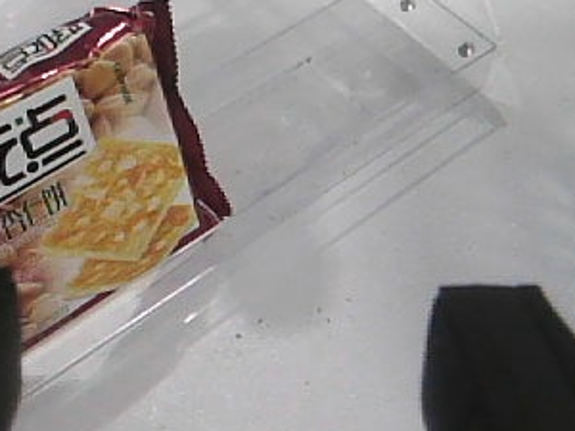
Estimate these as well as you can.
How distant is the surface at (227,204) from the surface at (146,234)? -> 2.0 in.
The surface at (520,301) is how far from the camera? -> 4.3 in.
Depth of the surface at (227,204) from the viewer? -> 17.3 in.
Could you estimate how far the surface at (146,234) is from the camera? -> 15.8 in.
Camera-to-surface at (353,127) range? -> 19.4 in.
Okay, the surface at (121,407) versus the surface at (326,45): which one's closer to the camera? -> The surface at (121,407).
